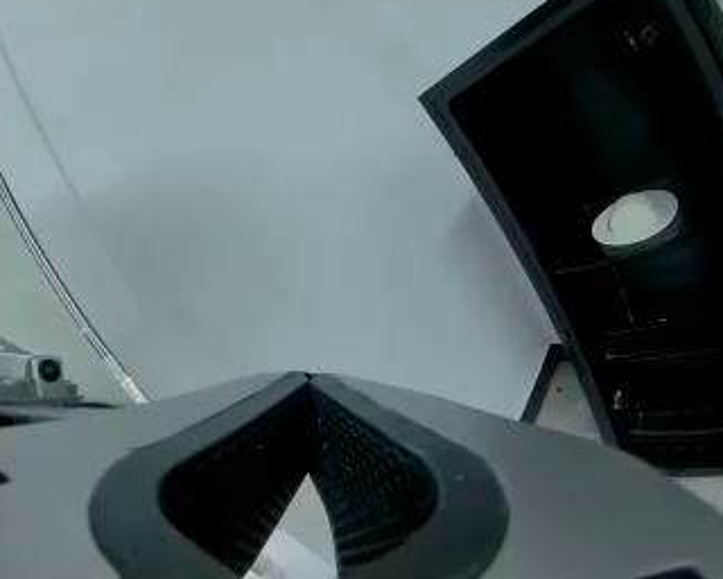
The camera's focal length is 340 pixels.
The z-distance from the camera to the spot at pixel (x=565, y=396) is 38.0 inches.
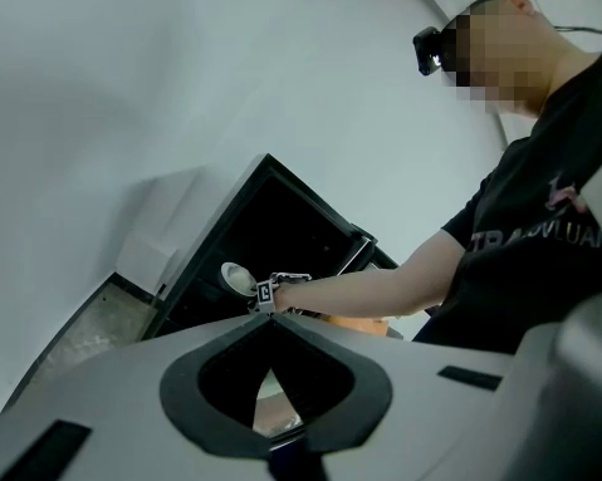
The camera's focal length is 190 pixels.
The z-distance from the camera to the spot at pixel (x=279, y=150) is 32.0 inches.
